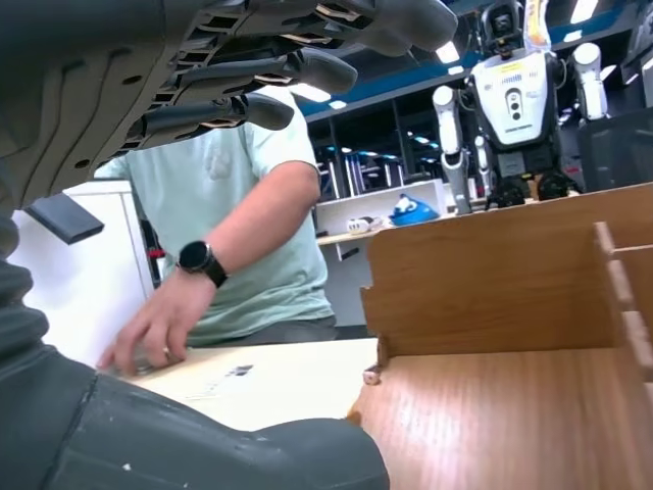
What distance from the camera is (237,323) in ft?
2.997

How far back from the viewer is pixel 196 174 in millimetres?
902

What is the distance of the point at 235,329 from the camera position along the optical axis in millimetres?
912

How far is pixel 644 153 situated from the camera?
1.286 m

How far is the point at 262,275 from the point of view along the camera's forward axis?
3.095ft

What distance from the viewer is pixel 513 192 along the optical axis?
2.133 m
